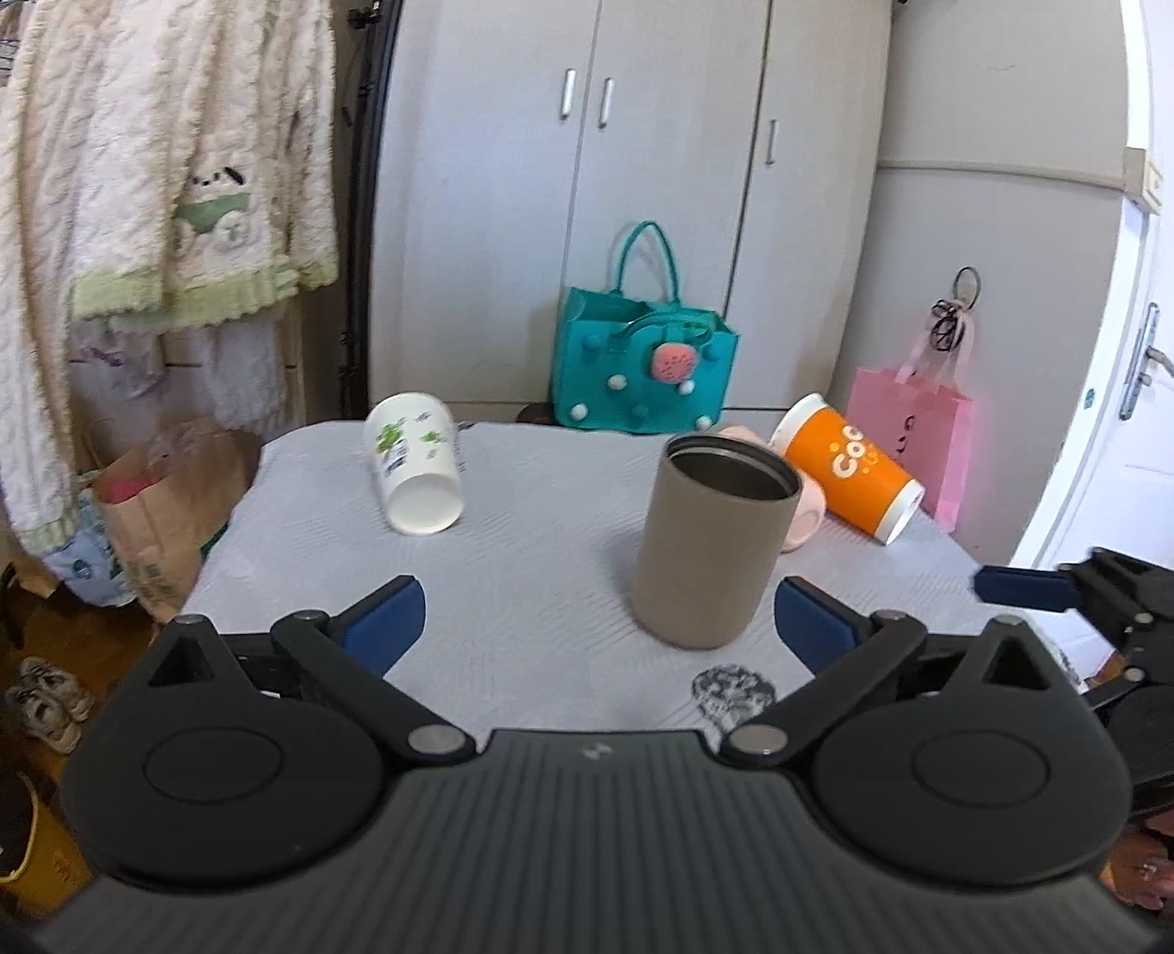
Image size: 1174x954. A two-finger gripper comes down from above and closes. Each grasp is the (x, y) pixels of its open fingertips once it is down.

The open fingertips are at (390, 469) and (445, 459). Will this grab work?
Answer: No

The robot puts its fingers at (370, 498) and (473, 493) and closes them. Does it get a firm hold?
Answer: Yes

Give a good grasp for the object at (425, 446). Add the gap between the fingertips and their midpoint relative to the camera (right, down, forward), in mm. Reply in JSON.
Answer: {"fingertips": [[357, 464], [472, 459]], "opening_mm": 80, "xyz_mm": [-120, 7, 356]}

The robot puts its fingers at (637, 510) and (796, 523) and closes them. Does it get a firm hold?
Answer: Yes

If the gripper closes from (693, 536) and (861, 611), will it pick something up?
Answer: No

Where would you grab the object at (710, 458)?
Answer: [[638, 487], [801, 538]]

